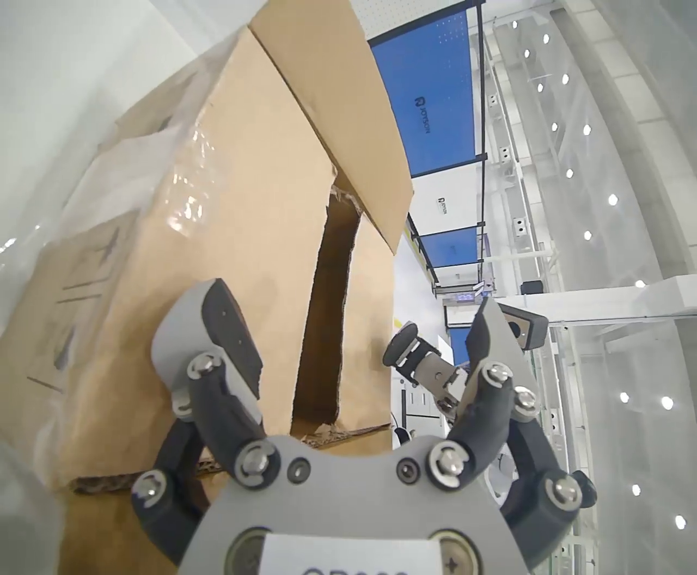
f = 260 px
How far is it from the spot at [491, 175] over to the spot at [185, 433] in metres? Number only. 7.88
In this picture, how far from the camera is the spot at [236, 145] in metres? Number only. 0.13
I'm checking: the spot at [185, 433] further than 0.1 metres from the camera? no
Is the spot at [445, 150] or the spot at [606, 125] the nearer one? spot at [445, 150]
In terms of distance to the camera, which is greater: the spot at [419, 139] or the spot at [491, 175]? spot at [491, 175]
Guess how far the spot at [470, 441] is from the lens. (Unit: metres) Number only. 0.06
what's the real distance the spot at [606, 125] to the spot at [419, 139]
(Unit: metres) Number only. 6.09
